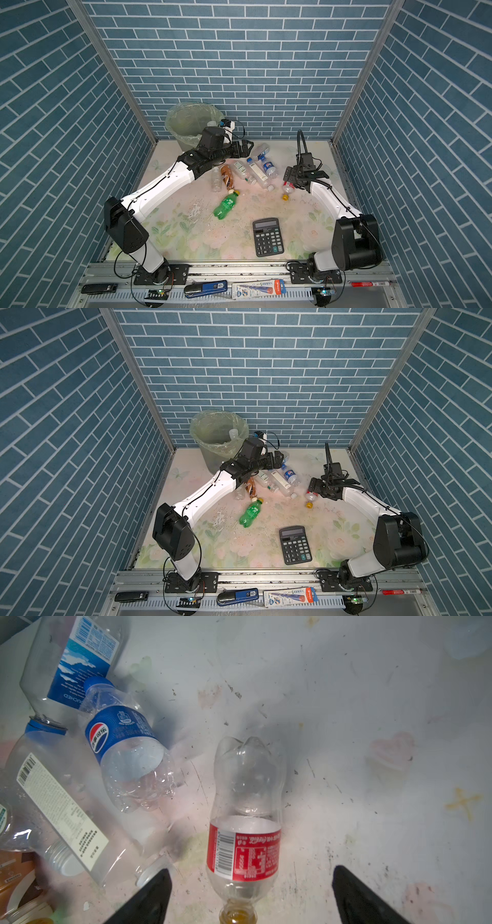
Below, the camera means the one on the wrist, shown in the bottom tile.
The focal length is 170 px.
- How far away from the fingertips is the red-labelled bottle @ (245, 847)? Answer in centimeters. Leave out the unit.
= 2.9
